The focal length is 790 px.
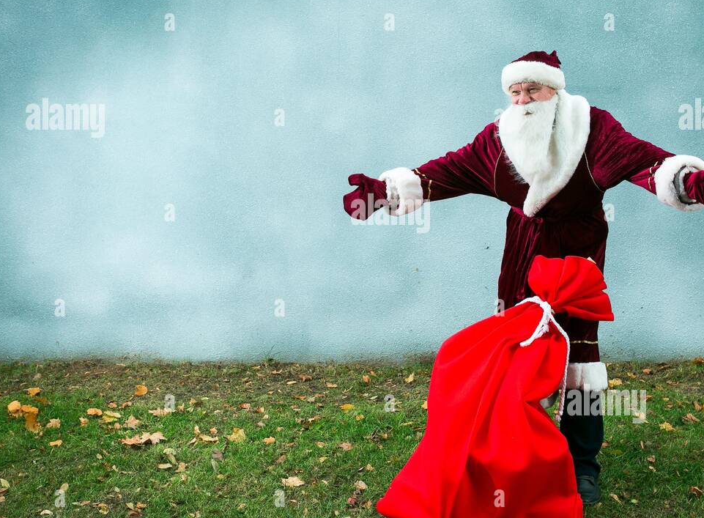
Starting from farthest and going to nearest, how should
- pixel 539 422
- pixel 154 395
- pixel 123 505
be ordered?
1. pixel 154 395
2. pixel 123 505
3. pixel 539 422

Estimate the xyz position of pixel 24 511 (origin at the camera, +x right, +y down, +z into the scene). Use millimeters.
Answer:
(-1579, 1217, 3924)

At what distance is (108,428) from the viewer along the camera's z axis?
4994 millimetres

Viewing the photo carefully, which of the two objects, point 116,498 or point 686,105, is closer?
point 116,498

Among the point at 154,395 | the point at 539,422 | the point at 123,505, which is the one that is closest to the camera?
the point at 539,422

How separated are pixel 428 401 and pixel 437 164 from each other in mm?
1170

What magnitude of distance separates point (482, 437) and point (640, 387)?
2861 millimetres

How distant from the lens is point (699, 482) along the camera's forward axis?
13.2 feet

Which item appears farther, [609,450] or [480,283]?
[480,283]

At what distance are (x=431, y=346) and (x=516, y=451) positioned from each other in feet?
10.1

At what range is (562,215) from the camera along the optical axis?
359cm

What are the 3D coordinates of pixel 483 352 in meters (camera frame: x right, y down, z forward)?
(0.57, 0.41, 3.42)

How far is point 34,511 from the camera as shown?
155 inches

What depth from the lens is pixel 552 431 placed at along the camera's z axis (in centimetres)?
326

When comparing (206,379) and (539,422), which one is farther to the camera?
(206,379)

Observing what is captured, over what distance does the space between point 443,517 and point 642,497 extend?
124cm

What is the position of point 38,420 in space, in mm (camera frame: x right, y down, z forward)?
(-1964, 1016, 5086)

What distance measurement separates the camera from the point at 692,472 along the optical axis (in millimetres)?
4132

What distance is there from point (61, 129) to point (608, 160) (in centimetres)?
465

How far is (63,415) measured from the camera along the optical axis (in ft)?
17.1

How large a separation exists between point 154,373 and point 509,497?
12.2ft

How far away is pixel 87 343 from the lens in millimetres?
6485

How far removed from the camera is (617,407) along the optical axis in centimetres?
507
